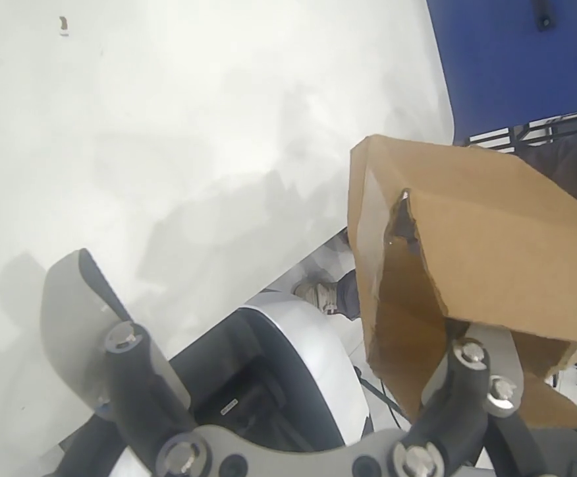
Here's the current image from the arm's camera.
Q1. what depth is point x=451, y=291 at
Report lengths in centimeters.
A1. Roughly 7.9cm from the viewpoint.

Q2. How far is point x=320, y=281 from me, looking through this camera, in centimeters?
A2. 111.4cm.

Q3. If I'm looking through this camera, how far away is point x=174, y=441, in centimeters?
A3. 6.0cm from the camera.

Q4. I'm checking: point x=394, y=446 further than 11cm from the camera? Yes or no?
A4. no

